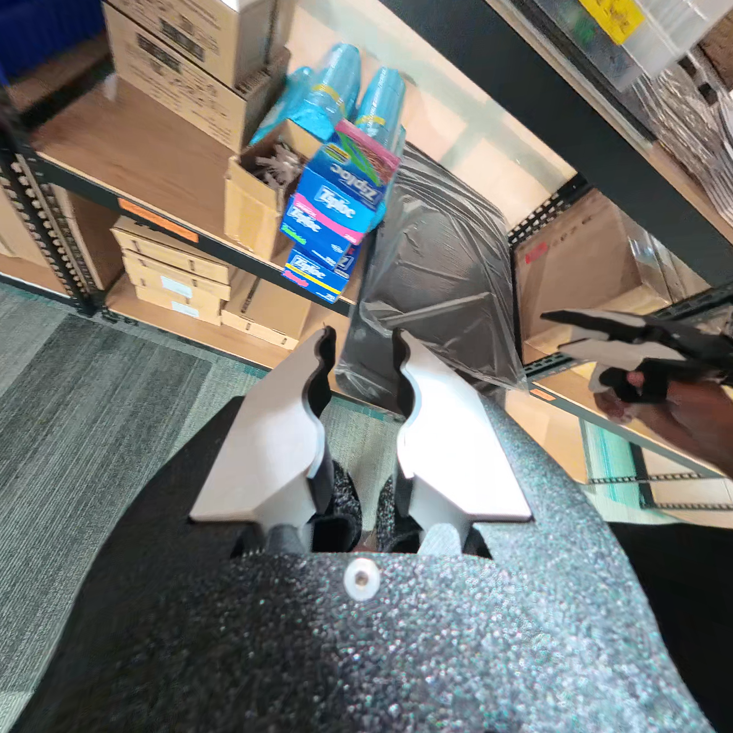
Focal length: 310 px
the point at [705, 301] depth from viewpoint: 0.575 m.
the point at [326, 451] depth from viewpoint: 0.082 m.
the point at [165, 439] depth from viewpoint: 1.018 m.
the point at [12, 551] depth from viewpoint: 0.785 m.
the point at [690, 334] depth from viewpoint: 0.303 m.
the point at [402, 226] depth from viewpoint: 0.894 m.
